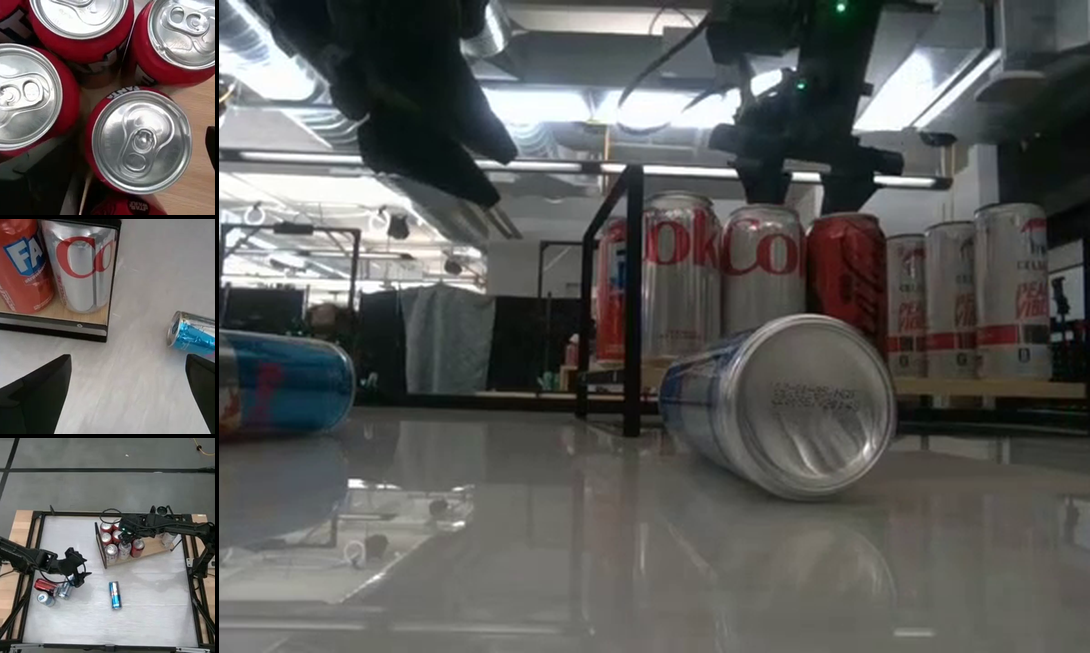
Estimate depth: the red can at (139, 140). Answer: 10.0 cm
